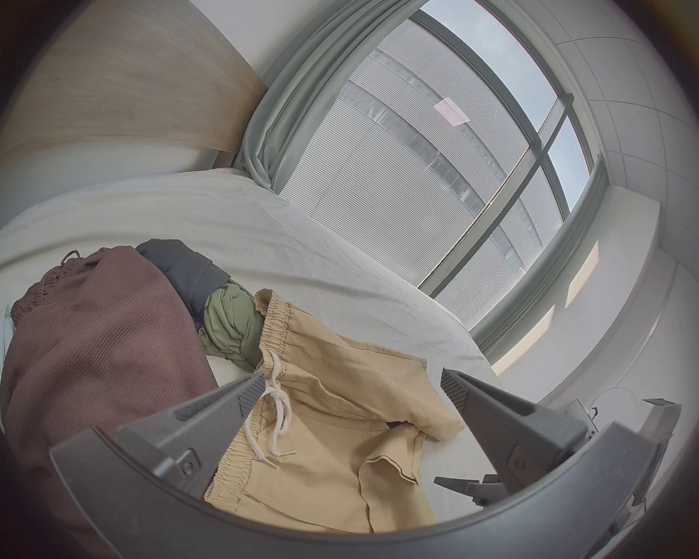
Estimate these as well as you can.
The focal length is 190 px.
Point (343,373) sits 22.6 cm from the camera.
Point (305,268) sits 51.9 cm from the camera.
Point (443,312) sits 128.7 cm from the camera.
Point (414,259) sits 140.5 cm from the camera.
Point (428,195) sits 117.8 cm from the camera.
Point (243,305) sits 24.1 cm from the camera.
